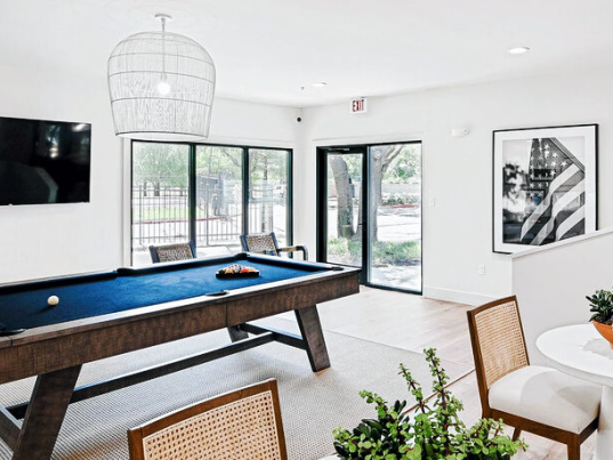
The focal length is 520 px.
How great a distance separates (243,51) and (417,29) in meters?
1.42

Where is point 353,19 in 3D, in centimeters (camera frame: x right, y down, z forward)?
(31, -136, 327)

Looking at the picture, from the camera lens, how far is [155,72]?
2.94m

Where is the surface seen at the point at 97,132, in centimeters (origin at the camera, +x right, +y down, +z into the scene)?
(-210, -99, 529)

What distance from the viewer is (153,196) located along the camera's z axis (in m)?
5.89

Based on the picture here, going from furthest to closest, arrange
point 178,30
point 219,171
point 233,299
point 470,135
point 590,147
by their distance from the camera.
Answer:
point 219,171, point 470,135, point 590,147, point 178,30, point 233,299

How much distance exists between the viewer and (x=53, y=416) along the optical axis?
2.53 meters

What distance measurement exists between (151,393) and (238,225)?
11.4 feet

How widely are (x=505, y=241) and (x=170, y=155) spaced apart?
151 inches

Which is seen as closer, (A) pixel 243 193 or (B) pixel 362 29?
(B) pixel 362 29

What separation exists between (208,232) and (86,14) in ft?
11.8

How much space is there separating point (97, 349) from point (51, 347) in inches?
8.8

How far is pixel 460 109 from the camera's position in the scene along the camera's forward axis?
18.5ft

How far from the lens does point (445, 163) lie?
19.2 feet

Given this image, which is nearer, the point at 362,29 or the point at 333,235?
the point at 362,29

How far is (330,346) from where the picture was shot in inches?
175

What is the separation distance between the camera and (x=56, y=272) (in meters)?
5.09

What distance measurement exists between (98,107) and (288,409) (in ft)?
12.0

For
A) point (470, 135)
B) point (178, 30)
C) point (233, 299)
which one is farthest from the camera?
point (470, 135)

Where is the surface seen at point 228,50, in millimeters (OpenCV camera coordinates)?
(-609, -1427, 4072)

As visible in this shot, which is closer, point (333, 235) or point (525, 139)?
point (525, 139)

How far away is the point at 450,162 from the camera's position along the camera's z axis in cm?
581

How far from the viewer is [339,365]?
157 inches
